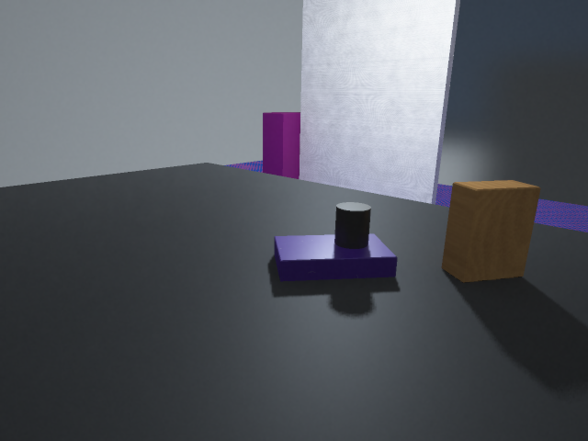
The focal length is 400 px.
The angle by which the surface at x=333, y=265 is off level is 90 deg.
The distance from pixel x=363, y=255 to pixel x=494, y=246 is 7.8 centimeters.
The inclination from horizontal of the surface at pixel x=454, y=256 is 90 deg.
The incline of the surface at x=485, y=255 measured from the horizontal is 90 deg.
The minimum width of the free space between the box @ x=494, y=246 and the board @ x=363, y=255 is 3.5 centimeters.
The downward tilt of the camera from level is 17 deg.
